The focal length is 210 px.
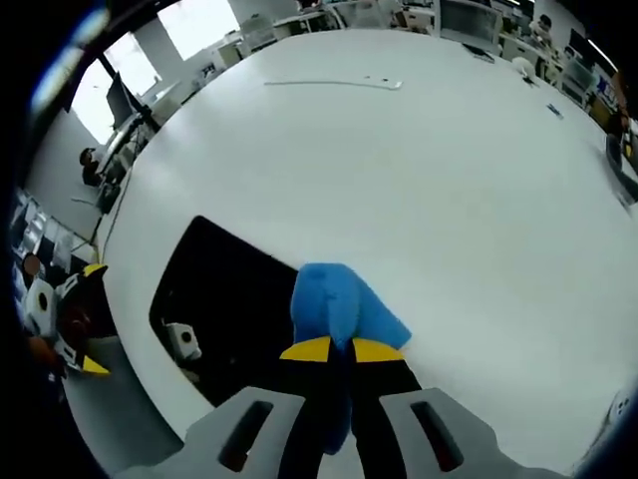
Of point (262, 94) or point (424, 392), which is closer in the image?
point (424, 392)

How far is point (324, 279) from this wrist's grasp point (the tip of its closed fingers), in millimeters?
37

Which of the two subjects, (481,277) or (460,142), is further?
(460,142)

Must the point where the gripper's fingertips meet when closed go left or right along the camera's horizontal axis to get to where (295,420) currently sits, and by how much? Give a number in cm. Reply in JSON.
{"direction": "left", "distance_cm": 2.2}

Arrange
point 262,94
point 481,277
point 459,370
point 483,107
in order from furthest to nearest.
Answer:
1. point 262,94
2. point 483,107
3. point 481,277
4. point 459,370

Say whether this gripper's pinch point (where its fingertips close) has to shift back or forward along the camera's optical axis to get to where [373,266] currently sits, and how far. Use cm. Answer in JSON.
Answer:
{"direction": "forward", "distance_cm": 3.4}

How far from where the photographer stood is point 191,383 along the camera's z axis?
143 millimetres

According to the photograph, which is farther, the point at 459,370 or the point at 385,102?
the point at 385,102

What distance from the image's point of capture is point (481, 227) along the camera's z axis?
0.154 metres

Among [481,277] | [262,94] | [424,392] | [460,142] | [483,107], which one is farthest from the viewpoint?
[262,94]

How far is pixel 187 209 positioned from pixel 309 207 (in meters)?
0.183

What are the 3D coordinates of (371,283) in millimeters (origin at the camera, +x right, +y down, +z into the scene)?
(30, 30, 157)

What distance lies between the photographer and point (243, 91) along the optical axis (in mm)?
370

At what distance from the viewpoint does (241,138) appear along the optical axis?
10.71 inches

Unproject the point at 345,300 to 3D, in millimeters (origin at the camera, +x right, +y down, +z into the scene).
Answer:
(8, 33, 121)

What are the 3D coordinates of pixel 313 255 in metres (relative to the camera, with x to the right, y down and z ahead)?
(-0.016, 0.010, 0.175)

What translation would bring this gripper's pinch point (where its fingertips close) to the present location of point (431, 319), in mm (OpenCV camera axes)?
(62, 1, 10)

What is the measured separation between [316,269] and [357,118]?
0.208 m

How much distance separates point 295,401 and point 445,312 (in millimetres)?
128

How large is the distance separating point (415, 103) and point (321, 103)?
0.455 ft

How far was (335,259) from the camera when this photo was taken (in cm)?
17.0

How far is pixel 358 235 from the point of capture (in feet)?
0.572

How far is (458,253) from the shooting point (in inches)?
5.93

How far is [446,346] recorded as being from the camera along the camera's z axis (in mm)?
127

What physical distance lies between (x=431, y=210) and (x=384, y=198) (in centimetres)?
4.4

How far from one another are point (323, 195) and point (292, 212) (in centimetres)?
3.3

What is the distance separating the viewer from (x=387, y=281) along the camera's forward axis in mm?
155
